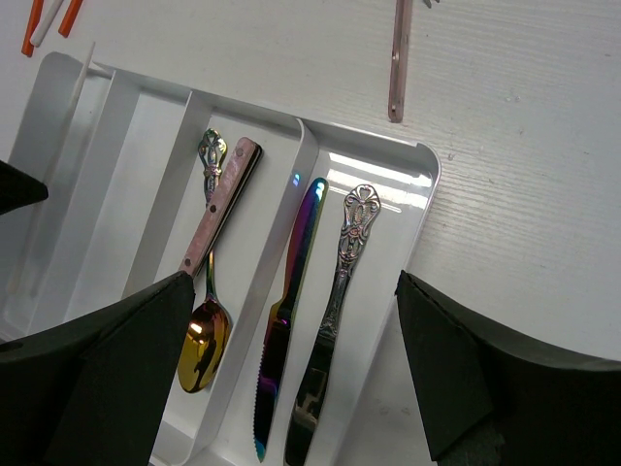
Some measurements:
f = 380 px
Check whether the distance from the camera to the surface at (123, 361) is below 20 centimeters. (yes/no) Yes.
Is it the surface at (202, 422) or the surface at (424, 312) that's farther from the camera? Answer in a sentence. The surface at (202, 422) is farther.
what's the real distance the surface at (202, 422) to the surface at (47, 34)
[centimetres] Roughly is fine. Answer in a sentence. My estimate is 41 centimeters.
farther from camera: the surface at (145, 69) or the surface at (387, 237)? Tell me briefly. The surface at (145, 69), by depth.
How far into the scene is the surface at (47, 34), counting from the camera in centimetres? Roughly is fine. Tell me briefly. Roughly 38 centimeters from the viewpoint.
What's the camera's distance to the surface at (155, 45) in centimetres? Roughly is fine. Tell me briefly. Somewhere near 34 centimeters.
